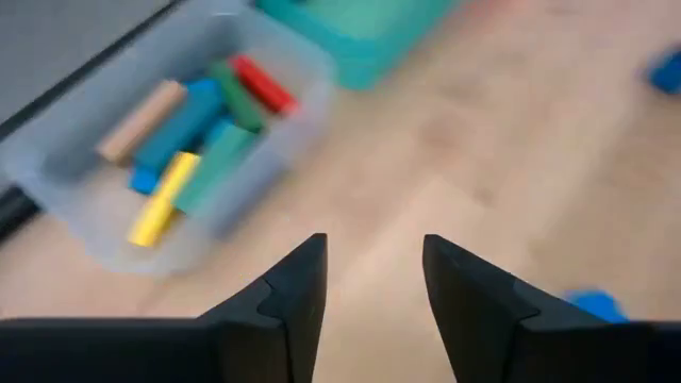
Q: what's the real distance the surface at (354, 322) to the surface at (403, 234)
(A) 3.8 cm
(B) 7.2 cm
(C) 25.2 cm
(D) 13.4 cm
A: (B) 7.2 cm
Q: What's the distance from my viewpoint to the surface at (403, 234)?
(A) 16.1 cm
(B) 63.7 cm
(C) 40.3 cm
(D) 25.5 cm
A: (D) 25.5 cm
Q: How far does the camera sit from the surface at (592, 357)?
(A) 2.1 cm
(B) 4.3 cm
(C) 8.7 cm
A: (B) 4.3 cm
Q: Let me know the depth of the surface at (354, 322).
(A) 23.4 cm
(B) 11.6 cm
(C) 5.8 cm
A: (A) 23.4 cm
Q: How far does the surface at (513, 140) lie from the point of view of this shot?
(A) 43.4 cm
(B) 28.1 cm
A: (B) 28.1 cm
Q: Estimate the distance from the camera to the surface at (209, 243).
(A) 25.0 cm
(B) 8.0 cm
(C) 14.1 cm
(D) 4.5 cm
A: (A) 25.0 cm
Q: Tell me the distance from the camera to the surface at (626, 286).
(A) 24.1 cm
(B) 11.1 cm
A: (A) 24.1 cm
